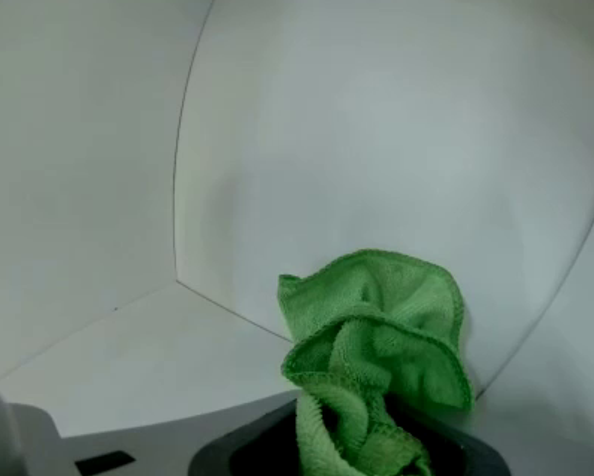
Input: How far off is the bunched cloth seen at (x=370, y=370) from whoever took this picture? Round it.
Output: 8 centimeters
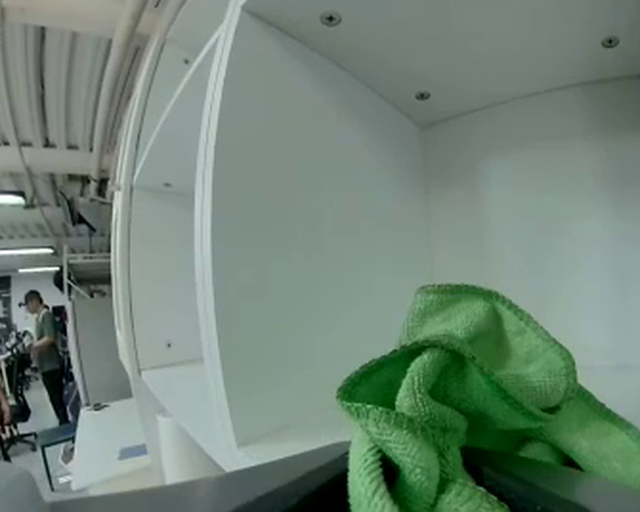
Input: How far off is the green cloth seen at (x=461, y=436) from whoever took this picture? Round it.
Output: 8 centimeters
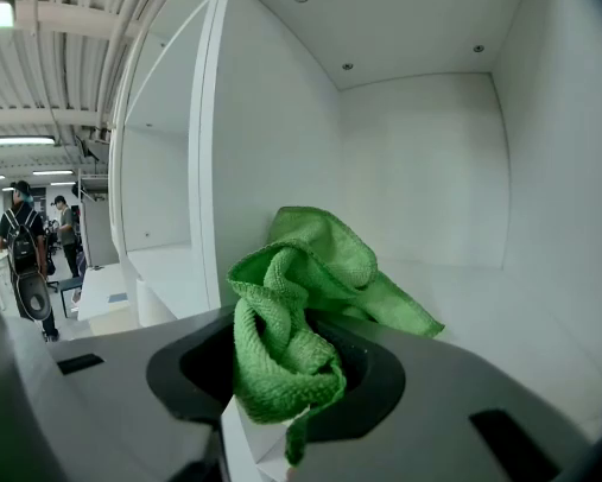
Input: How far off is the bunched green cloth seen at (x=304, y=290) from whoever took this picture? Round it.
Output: 10 centimeters
